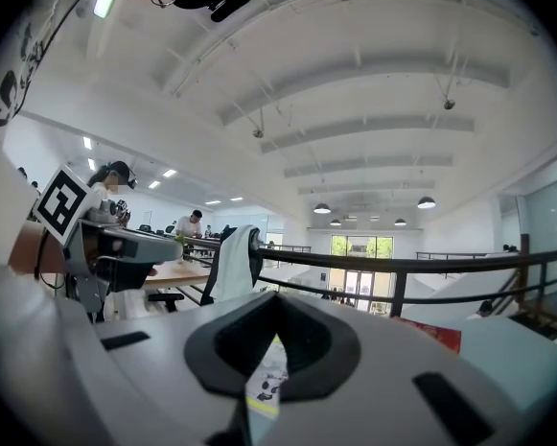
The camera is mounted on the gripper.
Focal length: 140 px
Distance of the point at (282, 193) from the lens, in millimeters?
4999 millimeters.
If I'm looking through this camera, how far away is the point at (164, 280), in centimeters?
78 centimeters.
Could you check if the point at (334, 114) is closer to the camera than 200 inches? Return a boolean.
True
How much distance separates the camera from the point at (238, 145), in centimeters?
331 centimeters.
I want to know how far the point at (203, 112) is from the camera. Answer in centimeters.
240 centimeters.
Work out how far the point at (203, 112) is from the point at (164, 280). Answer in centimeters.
323 centimeters.
